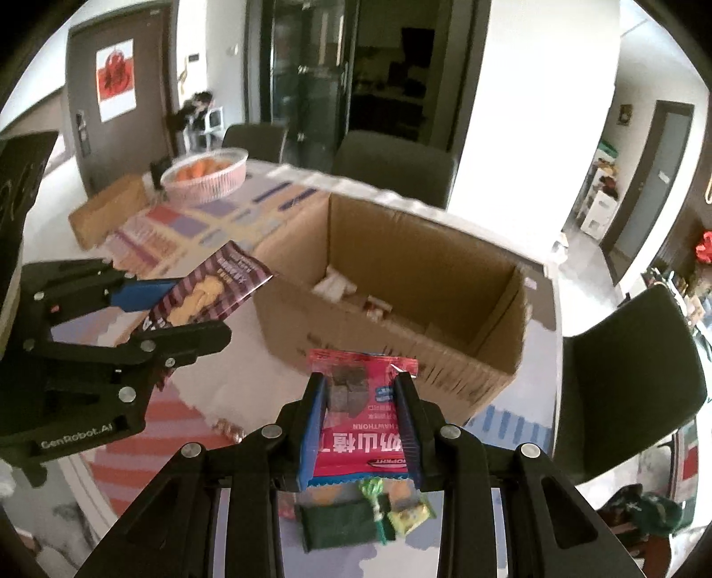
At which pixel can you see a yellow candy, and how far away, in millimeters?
(410, 518), 199 millimeters

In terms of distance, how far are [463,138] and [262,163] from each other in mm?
911

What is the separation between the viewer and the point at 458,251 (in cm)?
27.1

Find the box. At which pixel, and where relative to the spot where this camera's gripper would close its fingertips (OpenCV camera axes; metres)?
[343,287], offset (-0.023, -0.061, 0.230)

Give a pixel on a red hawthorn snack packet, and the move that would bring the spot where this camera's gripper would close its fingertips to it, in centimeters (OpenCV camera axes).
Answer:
[363,427], offset (0.0, 1.0, -3.2)

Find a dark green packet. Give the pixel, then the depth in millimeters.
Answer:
[338, 525], 193 millimeters

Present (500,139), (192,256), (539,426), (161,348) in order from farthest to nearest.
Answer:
1. (500,139)
2. (192,256)
3. (539,426)
4. (161,348)

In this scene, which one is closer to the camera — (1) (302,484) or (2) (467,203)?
(1) (302,484)

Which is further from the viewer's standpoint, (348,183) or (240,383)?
(348,183)

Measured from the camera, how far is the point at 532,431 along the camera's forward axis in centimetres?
27.1

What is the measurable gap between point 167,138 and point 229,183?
6.616 ft

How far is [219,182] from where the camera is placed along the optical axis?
1.848 ft

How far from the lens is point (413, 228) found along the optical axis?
0.918 ft

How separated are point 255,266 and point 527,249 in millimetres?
617

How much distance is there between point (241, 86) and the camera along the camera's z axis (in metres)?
1.359

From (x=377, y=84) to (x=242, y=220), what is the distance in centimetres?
324.9

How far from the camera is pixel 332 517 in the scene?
0.198 m

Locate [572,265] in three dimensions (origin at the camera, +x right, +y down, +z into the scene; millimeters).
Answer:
(1904, -368, 1905)

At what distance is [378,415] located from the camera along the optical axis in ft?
0.331

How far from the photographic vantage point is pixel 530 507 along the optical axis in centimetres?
4.2

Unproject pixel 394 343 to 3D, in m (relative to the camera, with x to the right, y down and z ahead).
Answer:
(0.023, 0.025, 0.184)
